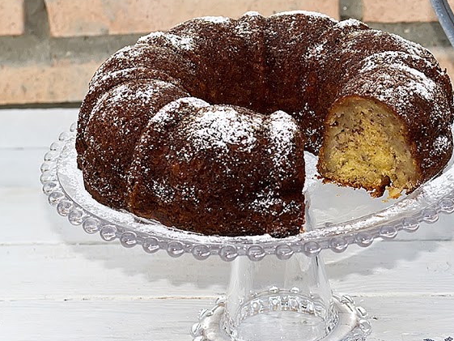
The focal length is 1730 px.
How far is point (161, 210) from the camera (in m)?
1.02
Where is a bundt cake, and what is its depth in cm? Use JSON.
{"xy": [260, 121], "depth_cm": 102.2}
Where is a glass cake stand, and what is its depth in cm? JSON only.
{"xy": [282, 268], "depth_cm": 114.4}
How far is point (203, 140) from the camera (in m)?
1.00
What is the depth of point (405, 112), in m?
1.05
